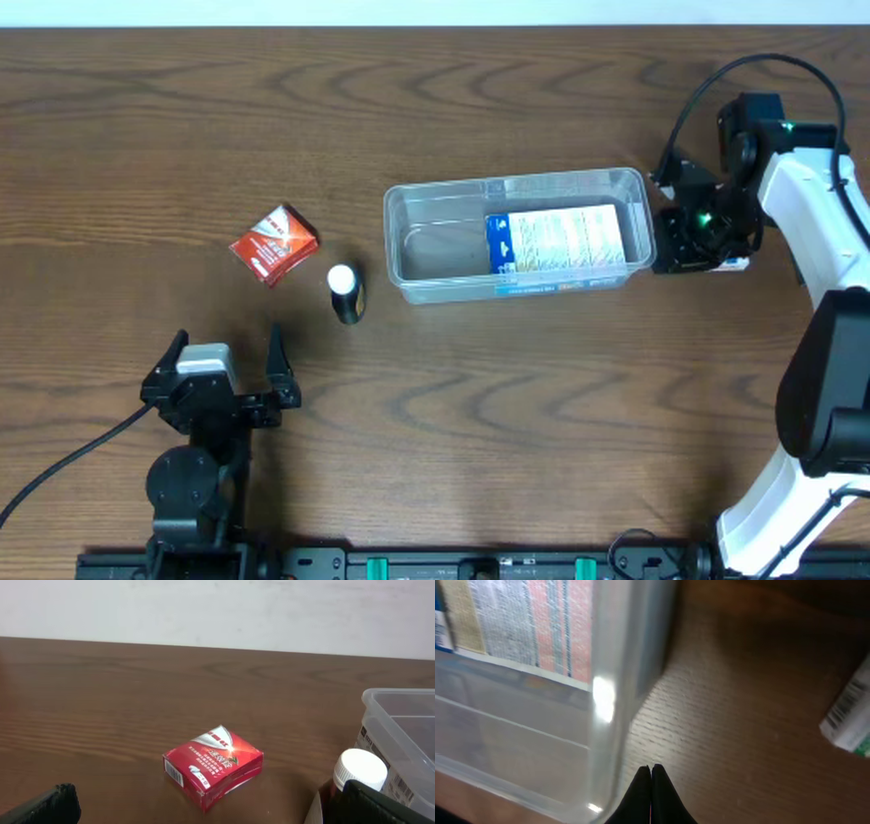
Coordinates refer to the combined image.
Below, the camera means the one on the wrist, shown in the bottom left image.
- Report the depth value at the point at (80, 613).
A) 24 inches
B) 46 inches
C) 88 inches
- A
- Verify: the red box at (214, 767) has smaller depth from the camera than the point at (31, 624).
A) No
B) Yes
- B
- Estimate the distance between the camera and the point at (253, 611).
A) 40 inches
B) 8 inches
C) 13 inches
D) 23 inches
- D
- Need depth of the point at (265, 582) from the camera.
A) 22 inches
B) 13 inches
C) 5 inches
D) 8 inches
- A
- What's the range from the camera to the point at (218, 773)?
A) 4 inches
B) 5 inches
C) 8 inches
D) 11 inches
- D
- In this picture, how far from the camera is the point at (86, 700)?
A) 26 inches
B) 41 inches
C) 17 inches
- C
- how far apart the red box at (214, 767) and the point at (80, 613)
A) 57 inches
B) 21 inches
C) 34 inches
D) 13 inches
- B
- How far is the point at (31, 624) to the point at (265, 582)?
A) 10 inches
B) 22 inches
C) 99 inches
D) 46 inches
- B
